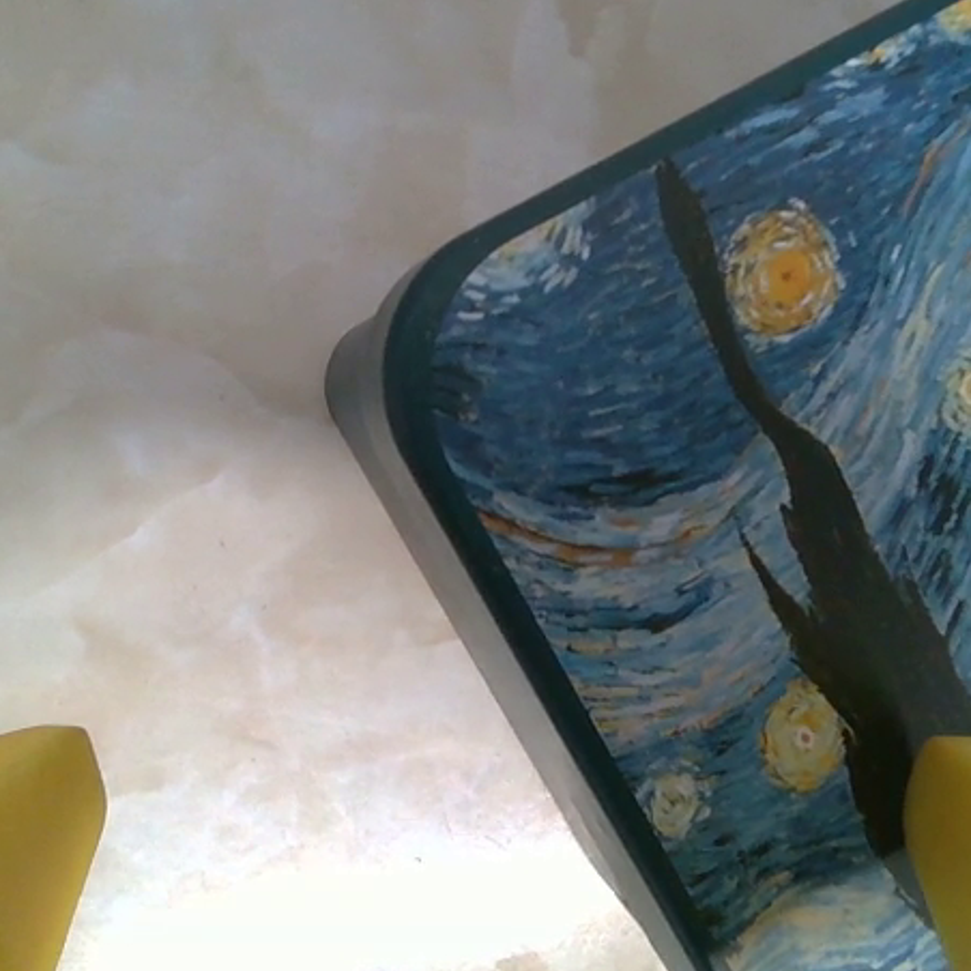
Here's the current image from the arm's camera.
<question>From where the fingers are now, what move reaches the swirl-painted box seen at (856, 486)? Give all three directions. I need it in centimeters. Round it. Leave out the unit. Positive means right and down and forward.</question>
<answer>(4, -3, 1)</answer>
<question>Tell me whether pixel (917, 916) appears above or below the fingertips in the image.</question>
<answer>below</answer>
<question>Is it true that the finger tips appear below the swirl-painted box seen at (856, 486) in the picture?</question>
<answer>yes</answer>
